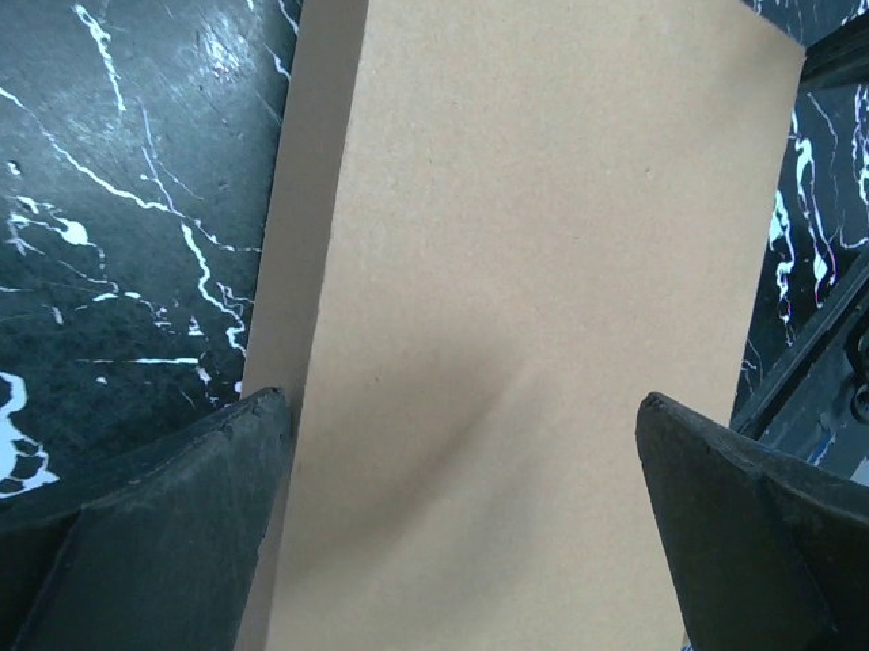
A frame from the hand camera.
How far to go forward till I'm level with the brown corrugated cardboard box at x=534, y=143, in inches? Number only.
2.6
Estimate how far the brown corrugated cardboard box sits to the left or right of the gripper tips. Give it in inches.
right by 0.8
